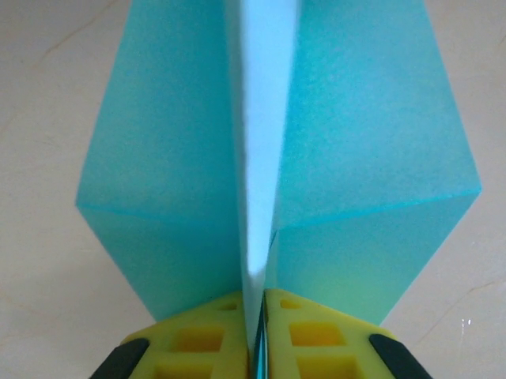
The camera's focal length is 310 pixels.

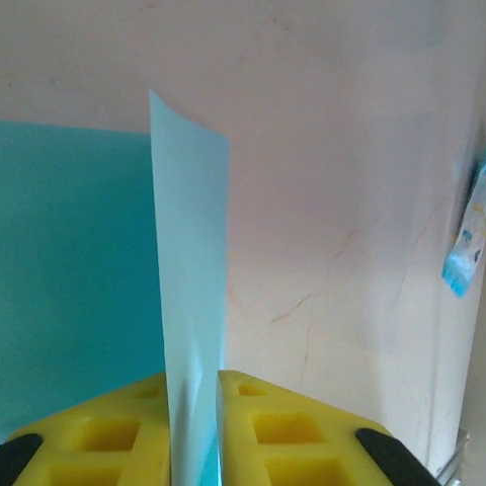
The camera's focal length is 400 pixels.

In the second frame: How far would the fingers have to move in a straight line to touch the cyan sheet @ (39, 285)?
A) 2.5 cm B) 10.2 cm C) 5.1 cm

C) 5.1 cm

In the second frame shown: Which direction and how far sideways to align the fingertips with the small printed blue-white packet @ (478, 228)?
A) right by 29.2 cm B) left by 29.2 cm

A) right by 29.2 cm

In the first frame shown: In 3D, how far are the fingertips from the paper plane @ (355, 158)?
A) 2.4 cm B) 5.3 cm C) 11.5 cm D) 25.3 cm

B) 5.3 cm

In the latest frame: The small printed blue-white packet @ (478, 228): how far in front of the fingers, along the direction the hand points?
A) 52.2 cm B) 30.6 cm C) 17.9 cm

B) 30.6 cm

